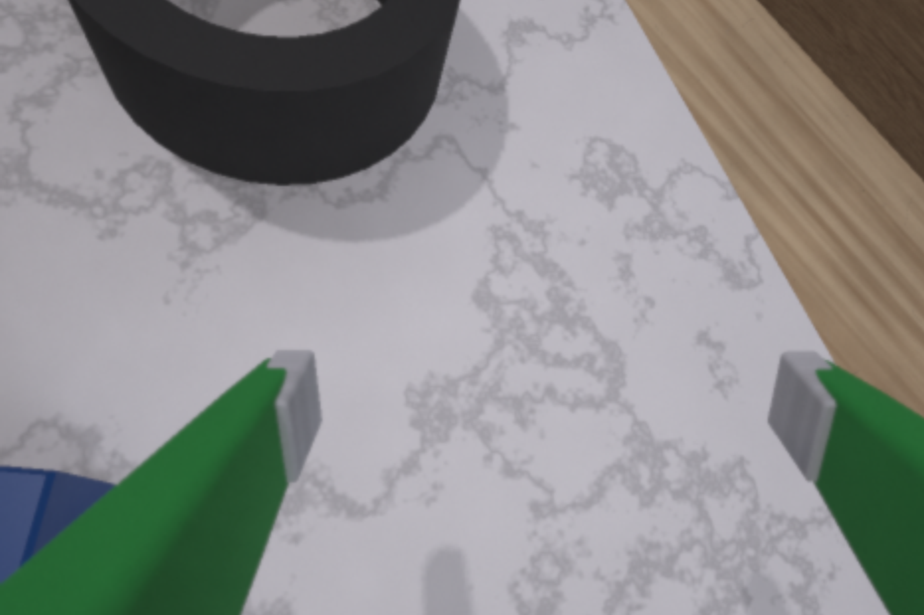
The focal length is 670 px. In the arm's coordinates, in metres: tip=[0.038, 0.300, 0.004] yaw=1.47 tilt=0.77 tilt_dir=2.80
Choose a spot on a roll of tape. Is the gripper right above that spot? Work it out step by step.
Roll of tape: at (268, 82)
Going straight down, the gripper lands at: (455, 447)
Offset right in the image: about -0.056 m
Offset up in the image: about 0.081 m
Image right, in the arm's axes = (cos(yaw), sin(yaw)) = (cos(1.47), sin(1.47)) = (0.101, 0.995)
Image up, in the arm's axes = (-sin(yaw), cos(yaw)) = (-0.995, 0.101)
Move = offset right * image right + offset up * image up = -0.056 * (0.101, 0.995) + 0.081 * (-0.995, 0.101) = (-0.086, -0.048) m
Target = tip + move = (0.038, 0.300) + (-0.086, -0.048) = (-0.048, 0.252) m
Length of the move = sqrt((-0.086)^2 + (-0.048)^2) = 0.098 m
Lined up (within 0.02 m)? 0.098 >= 0.02, so no
